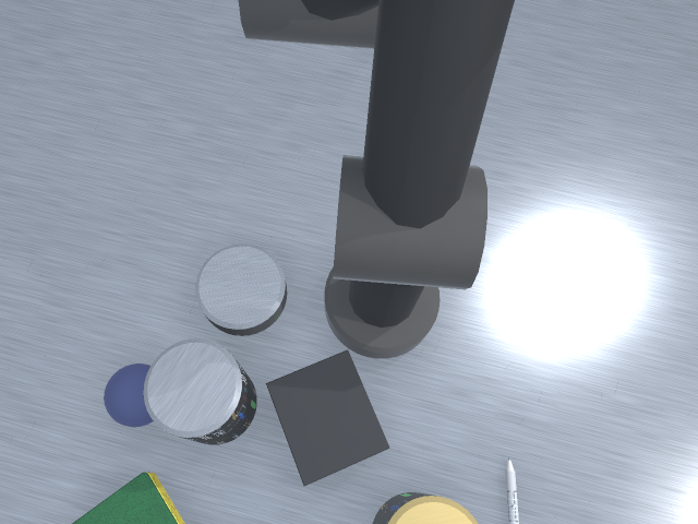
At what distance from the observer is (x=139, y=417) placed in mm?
477

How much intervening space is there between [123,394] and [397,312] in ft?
0.788

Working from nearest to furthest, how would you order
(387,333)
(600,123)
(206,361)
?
(206,361)
(387,333)
(600,123)

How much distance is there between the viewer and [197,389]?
42.2cm

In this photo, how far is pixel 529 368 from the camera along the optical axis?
1.802 feet

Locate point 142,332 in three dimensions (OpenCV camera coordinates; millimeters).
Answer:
(-201, 68, 547)

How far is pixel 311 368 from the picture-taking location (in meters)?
0.450

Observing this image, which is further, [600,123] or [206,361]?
[600,123]

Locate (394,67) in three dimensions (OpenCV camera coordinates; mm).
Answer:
(22, -95, 277)

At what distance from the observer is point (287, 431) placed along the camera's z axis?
0.432 m

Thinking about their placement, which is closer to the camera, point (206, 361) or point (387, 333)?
point (206, 361)

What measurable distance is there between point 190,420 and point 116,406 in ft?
0.325

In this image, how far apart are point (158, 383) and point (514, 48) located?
0.553 m

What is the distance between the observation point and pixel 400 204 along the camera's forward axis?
1.087ft

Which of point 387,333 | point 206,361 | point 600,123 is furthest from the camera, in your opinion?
point 600,123

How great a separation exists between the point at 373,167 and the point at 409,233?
0.150 ft

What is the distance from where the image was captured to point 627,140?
2.119 feet

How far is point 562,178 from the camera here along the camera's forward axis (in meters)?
0.625

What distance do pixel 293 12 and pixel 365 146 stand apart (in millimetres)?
102

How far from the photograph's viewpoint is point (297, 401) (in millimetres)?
440

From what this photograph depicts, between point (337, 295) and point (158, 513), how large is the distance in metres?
0.238

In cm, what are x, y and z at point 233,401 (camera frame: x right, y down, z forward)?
(-8.6, 10.4, 42.1)

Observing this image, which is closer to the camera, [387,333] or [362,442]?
[362,442]
